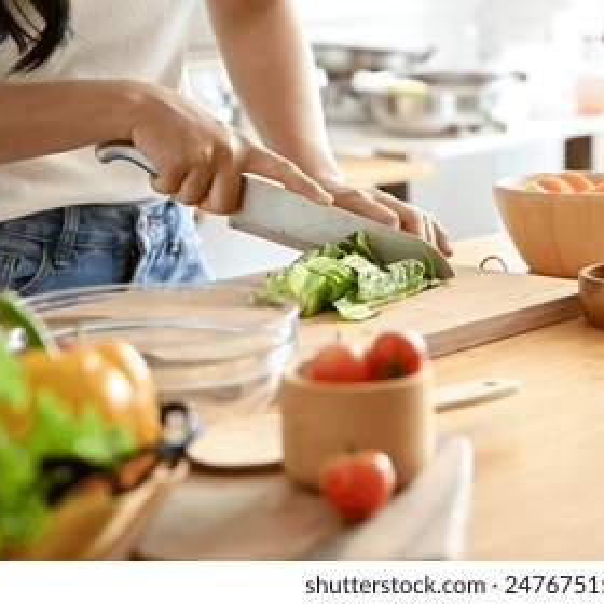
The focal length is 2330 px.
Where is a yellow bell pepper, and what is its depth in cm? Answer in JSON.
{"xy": [85, 378], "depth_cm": 145.6}
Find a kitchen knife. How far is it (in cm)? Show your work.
Position in the image: (303, 218)
Edges: (95, 149), (449, 266)
Apparent size = √((449 - 95)² + (266 - 149)²) = 373 px
True size ≈ 32.1 cm
Distance = focal length × true size / apparent size = 2330 × 32.1 / 373 = 200.5 cm
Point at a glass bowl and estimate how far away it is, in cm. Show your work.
Position in the image: (188, 337)
Edges: (24, 298), (285, 361)
Apparent size = √((285 - 24)² + (361 - 298)²) = 268 px
True size ≈ 19.3 cm
Distance = focal length × true size / apparent size = 2330 × 19.3 / 268 = 167.8 cm
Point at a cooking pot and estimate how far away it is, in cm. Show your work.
Position in the image: (438, 102)
Edges: (372, 113), (520, 78)
Apparent size = √((520 - 372)² + (113 - 78)²) = 152 px
True size ≈ 25.1 cm
Distance = focal length × true size / apparent size = 2330 × 25.1 / 152 = 384.8 cm
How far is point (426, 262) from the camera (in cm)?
202.1
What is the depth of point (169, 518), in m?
1.497
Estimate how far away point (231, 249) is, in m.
3.619
